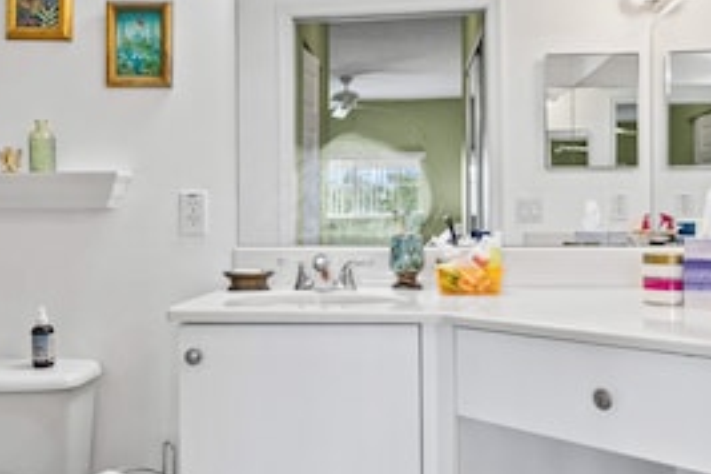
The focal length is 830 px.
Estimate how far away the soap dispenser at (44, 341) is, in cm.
192.1
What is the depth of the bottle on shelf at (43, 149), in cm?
197.6
